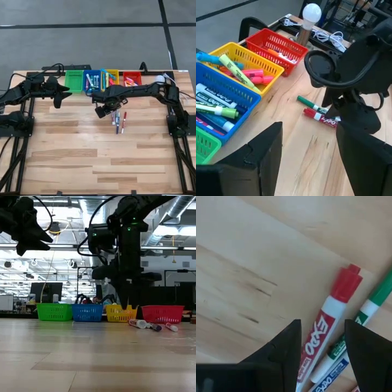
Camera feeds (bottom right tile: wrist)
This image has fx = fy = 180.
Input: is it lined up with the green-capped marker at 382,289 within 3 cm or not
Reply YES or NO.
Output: NO
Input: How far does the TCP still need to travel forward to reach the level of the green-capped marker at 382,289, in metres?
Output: It's 0.039 m.
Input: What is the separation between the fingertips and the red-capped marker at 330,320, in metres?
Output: It measures 0.032 m.
